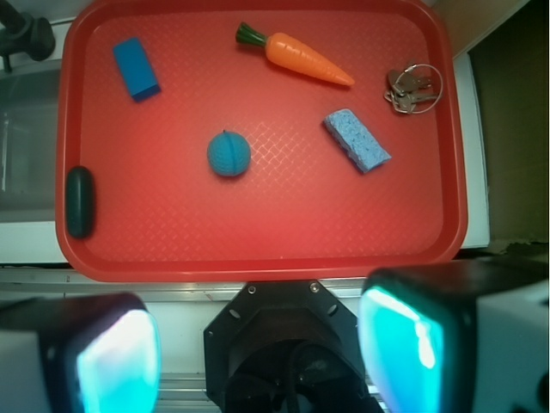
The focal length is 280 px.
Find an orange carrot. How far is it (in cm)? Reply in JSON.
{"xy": [296, 54], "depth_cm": 27.1}
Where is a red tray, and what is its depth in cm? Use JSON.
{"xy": [258, 233], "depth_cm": 28.1}
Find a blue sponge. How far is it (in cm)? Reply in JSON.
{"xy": [357, 140], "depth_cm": 26.8}
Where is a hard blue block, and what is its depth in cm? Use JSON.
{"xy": [137, 69], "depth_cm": 27.4}
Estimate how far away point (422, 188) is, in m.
0.290
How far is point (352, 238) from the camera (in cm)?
28.5
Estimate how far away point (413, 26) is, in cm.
29.6
